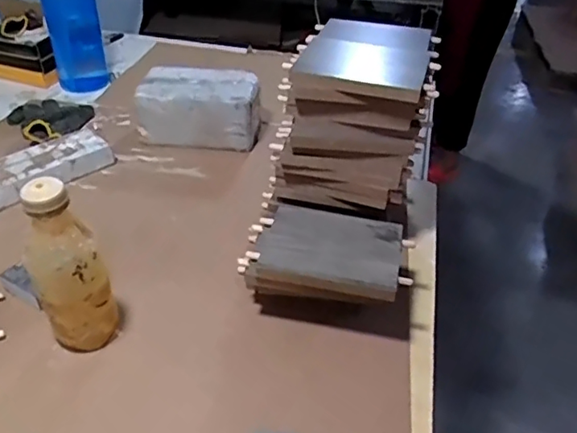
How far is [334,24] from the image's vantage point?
85.3cm

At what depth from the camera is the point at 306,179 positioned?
732mm

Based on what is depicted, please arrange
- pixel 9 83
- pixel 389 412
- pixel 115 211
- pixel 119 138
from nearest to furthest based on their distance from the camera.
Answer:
pixel 389 412, pixel 115 211, pixel 119 138, pixel 9 83

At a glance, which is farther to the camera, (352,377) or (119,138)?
(119,138)

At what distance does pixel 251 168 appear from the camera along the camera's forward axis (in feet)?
2.987

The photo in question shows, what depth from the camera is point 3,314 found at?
2.163ft

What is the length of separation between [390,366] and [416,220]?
274 millimetres

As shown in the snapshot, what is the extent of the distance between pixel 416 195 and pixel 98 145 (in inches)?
20.74

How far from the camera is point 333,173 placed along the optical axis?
71.1cm

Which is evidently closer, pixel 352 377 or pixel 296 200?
pixel 352 377

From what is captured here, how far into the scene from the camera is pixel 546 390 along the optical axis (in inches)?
64.65

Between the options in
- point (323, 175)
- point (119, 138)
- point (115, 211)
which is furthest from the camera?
point (119, 138)

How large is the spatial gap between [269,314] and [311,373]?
92mm

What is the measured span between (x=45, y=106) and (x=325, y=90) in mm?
672

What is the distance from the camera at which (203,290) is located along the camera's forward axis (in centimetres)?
68.5

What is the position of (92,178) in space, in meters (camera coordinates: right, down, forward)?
(-0.319, -0.062, 0.901)

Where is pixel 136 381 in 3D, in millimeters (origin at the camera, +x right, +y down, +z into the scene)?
(-165, 179, 600)

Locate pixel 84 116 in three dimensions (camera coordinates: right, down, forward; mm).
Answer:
(-384, -189, 1044)

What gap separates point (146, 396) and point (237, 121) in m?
0.507

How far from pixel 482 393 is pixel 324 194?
1165 millimetres

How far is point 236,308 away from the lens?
0.678 m

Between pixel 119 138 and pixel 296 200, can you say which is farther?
pixel 119 138

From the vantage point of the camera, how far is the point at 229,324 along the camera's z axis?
66.3 centimetres
